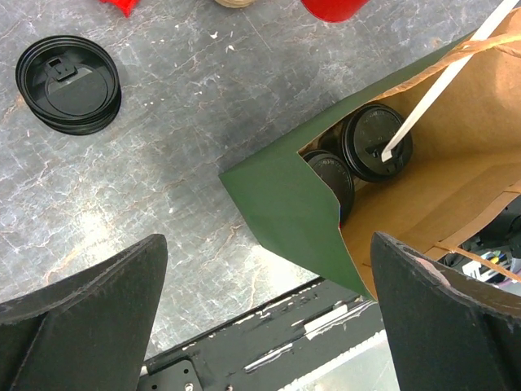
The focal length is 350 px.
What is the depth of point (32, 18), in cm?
38.3
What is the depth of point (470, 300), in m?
0.078
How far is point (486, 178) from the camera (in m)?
0.288
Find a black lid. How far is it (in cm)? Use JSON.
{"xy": [68, 79], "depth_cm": 36.0}
